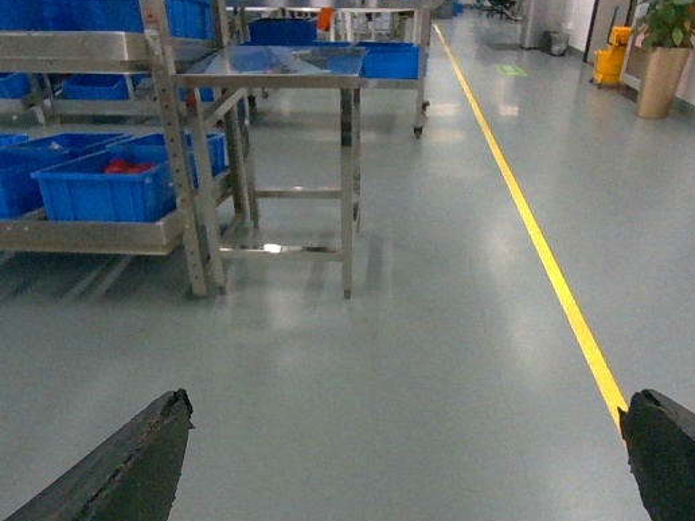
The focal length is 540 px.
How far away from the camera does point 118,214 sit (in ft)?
5.534

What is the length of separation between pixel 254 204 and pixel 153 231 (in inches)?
31.61

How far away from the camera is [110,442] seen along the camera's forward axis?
0.079 metres

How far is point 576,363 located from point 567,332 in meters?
0.160

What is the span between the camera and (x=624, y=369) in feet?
5.241

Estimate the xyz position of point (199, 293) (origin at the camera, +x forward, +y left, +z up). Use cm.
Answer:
(194.8, 53.4, -12.1)

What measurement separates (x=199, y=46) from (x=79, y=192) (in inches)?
27.55

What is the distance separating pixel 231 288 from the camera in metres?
2.038

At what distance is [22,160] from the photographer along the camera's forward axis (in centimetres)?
211.4

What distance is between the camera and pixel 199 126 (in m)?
1.690

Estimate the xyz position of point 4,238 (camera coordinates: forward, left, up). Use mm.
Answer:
(1723, 1091, 69)

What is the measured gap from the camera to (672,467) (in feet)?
0.277

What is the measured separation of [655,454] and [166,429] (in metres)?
0.082

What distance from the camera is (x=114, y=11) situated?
73.07 inches

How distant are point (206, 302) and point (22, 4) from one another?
1135 mm

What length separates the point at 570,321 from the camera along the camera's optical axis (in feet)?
5.981

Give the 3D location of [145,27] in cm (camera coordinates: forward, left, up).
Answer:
(151.5, 55.6, 64.2)

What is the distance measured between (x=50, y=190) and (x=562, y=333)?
168.6cm
